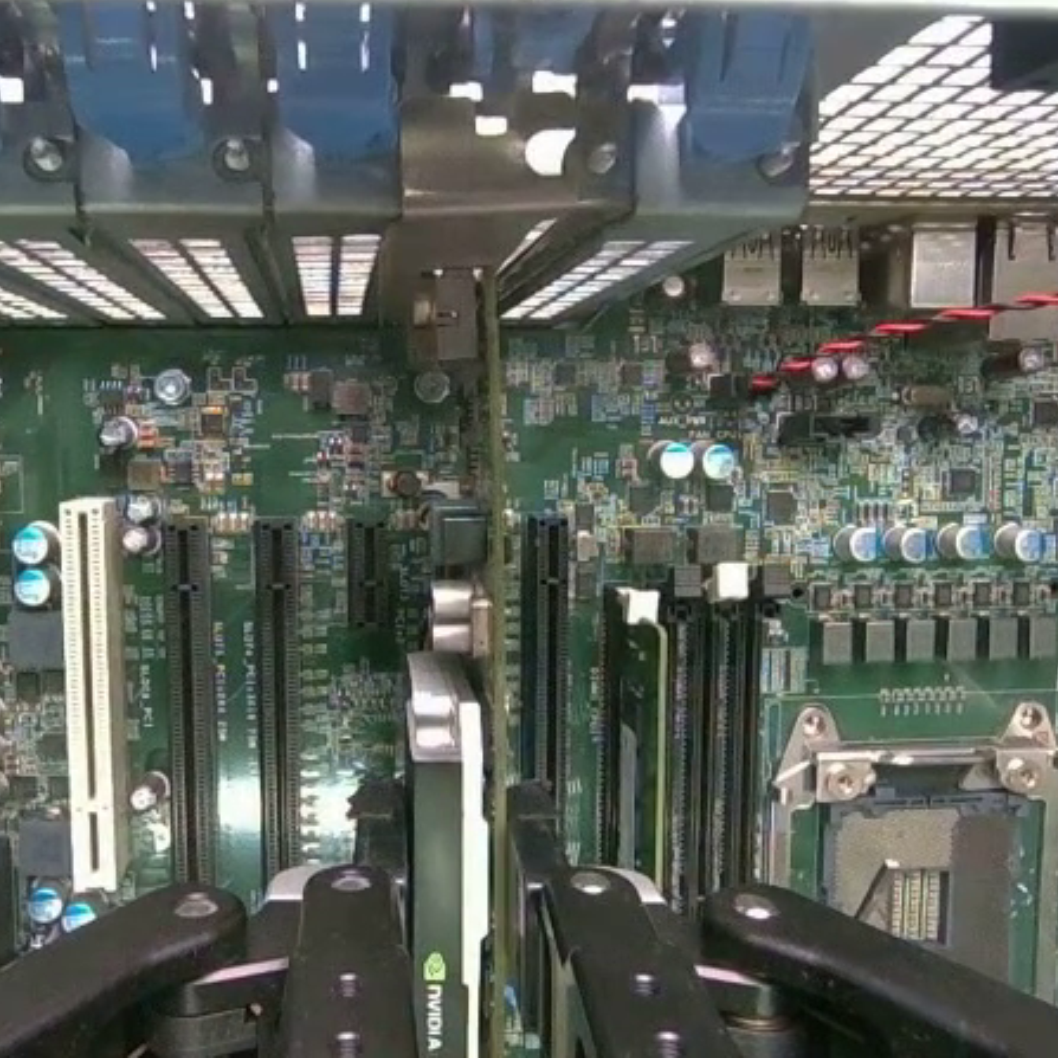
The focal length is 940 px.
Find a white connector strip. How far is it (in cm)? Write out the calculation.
Location: (88, 519)
Endpoints: (89, 498), (102, 888)
Span in pixels = √((102 − 89)² + (888 − 498)²) = 390 px
True span ≈ 8.6 cm
Depth = focal length × true span ÷ span in pixels = 940 × 8.6 ÷ 390 = 20.7 cm
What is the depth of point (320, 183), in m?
0.105
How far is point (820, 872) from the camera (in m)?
0.228
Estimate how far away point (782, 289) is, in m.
0.205
